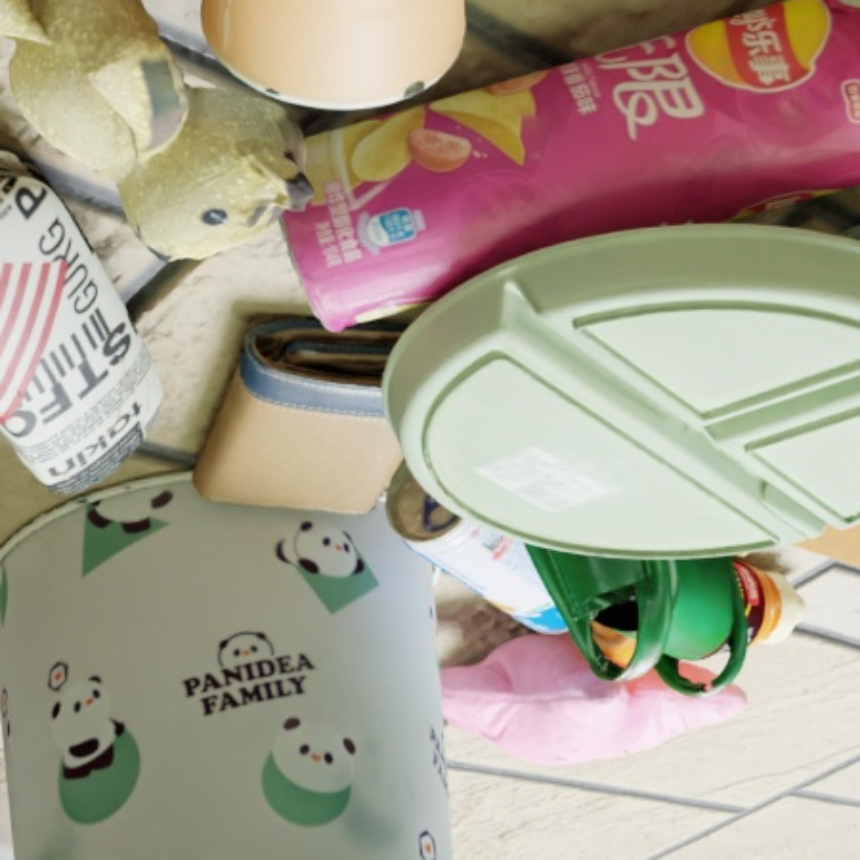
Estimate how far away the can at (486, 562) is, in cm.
85.0
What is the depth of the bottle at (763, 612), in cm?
95.6
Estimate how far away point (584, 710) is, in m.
0.96
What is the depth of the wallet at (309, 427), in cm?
75.4
